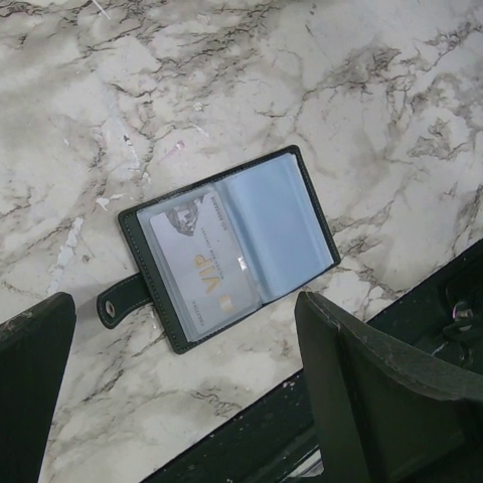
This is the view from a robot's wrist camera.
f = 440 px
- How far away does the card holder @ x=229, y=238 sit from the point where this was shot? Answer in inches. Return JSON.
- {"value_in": 12.2}
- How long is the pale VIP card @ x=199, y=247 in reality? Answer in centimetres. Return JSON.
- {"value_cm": 8.7}
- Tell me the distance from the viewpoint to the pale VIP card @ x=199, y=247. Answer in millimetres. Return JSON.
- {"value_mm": 300}
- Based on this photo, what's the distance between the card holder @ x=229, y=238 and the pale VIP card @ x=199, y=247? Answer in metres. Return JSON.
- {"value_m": 0.024}
